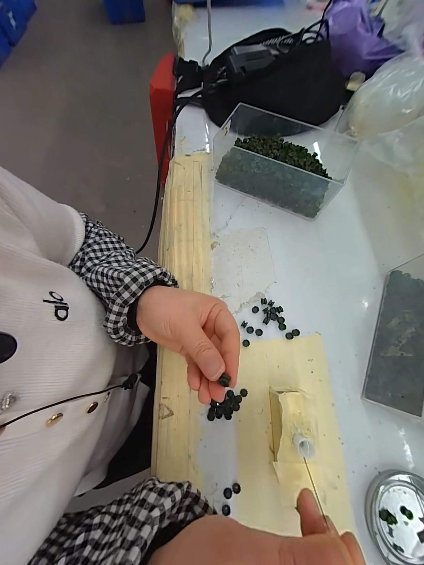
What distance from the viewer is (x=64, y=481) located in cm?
17.0

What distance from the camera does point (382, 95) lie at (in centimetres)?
30.0

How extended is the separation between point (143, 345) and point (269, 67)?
1.632ft

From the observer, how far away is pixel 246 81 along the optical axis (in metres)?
0.321

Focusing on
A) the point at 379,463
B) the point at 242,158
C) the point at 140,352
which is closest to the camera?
the point at 379,463

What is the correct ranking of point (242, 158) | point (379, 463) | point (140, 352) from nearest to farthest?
point (379, 463), point (242, 158), point (140, 352)

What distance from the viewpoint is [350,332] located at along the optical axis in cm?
25.2

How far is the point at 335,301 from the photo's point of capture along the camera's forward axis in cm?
26.9

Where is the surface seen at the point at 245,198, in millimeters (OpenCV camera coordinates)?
(54, -135, 322)

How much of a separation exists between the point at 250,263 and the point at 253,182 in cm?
12.3

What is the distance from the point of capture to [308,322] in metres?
0.256

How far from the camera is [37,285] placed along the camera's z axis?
165 millimetres

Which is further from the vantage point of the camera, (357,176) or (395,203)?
(357,176)

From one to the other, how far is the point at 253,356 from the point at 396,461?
174 mm

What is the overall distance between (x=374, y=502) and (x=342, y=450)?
0.048 metres

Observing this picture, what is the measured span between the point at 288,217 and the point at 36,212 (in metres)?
0.327

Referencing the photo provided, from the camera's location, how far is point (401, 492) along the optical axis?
19.9 centimetres

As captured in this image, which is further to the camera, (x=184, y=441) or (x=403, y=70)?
(x=403, y=70)

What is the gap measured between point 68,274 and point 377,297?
370 millimetres

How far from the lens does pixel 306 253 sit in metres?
0.293

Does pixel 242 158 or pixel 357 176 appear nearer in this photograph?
pixel 242 158

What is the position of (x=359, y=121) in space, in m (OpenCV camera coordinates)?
(0.238, -0.261, 0.324)

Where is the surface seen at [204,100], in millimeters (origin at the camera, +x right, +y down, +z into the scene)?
(-14, -347, 382)
